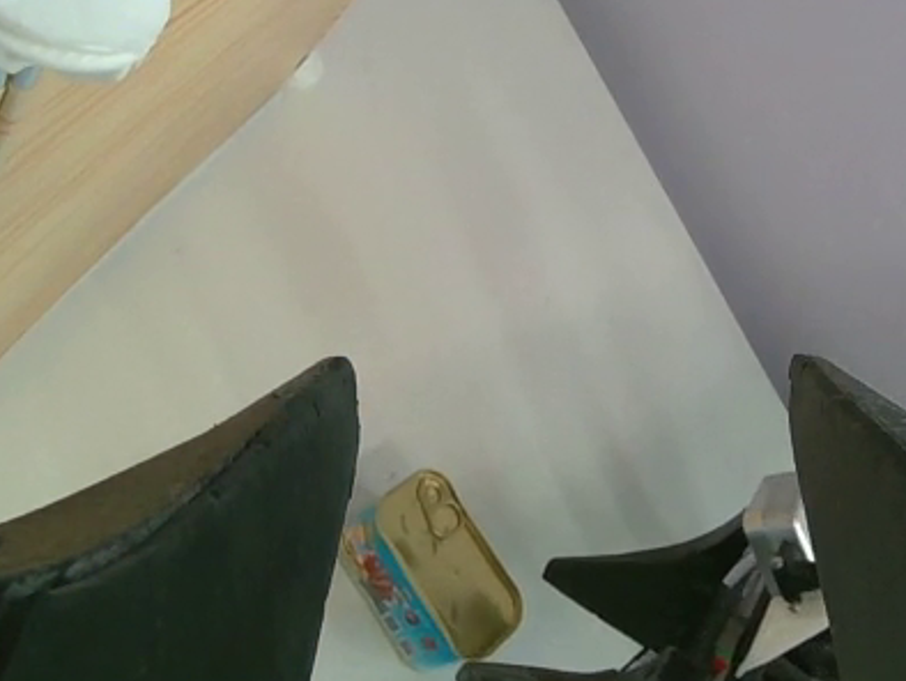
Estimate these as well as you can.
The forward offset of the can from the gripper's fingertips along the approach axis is 10cm.
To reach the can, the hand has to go left.
